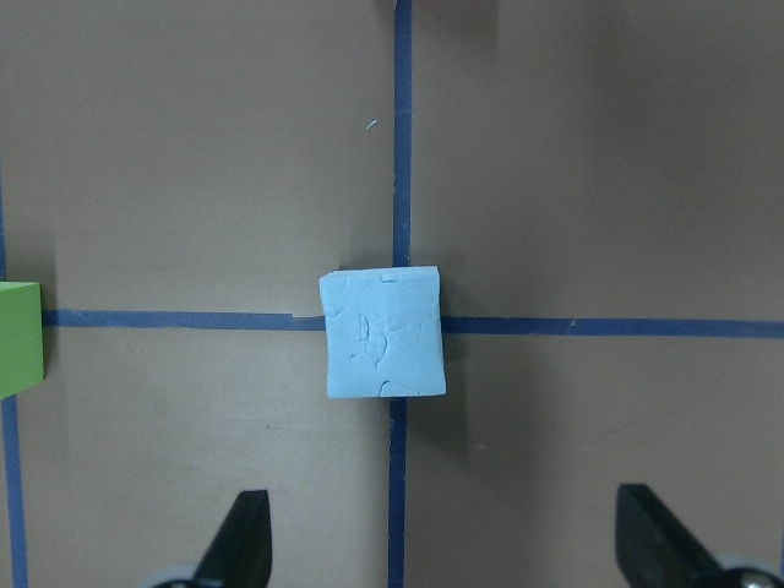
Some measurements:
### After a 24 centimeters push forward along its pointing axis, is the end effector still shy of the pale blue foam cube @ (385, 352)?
No

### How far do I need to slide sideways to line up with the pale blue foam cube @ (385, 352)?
1.8 centimeters to the left

